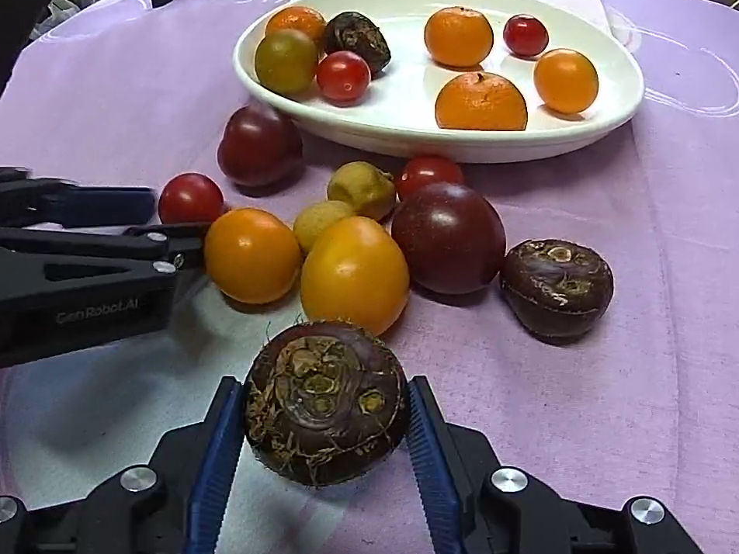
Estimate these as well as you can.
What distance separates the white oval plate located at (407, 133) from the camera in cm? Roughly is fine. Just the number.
19
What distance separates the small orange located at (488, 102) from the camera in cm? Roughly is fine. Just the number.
20
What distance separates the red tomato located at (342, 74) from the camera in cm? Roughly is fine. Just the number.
25
